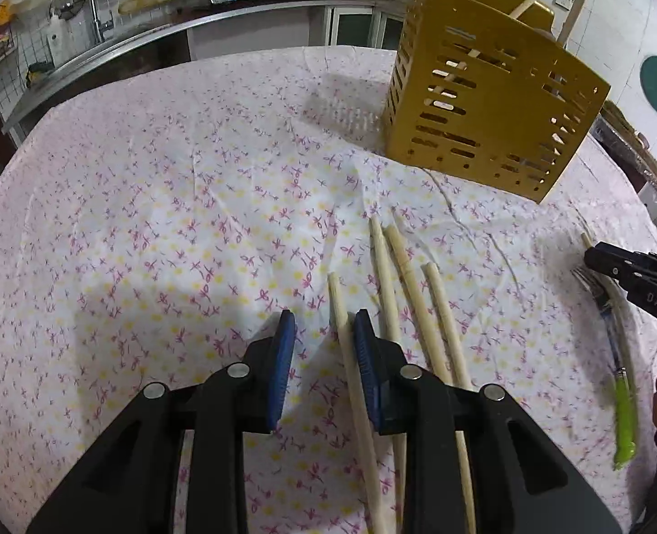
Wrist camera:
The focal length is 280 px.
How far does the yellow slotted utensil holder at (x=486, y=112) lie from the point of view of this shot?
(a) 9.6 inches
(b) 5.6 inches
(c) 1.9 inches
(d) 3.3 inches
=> b
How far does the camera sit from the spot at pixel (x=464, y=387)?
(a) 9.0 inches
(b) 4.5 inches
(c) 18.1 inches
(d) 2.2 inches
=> b
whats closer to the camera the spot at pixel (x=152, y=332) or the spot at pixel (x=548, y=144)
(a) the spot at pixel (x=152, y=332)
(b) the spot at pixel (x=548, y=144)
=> a
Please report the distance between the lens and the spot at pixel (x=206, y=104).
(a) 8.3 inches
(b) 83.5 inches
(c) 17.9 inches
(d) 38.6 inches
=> a
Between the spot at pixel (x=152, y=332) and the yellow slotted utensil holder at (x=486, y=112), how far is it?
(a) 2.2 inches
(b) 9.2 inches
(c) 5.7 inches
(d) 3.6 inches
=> b
